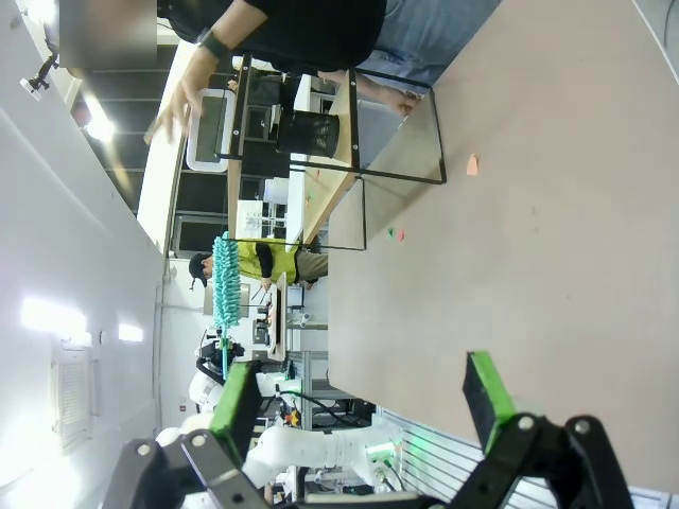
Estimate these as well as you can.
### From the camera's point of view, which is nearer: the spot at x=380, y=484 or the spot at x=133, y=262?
The spot at x=380, y=484

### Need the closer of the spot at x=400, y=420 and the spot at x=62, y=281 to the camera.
The spot at x=400, y=420

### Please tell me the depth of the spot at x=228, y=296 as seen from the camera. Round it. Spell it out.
Forty inches

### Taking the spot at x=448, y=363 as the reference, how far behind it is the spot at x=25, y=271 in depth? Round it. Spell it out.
Fifty-three inches

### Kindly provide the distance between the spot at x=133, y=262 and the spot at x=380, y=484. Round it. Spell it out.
One hundred sixty-three inches

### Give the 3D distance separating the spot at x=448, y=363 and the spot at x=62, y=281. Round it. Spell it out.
One hundred eighteen inches

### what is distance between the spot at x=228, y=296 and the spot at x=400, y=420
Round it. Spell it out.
Twenty-three inches

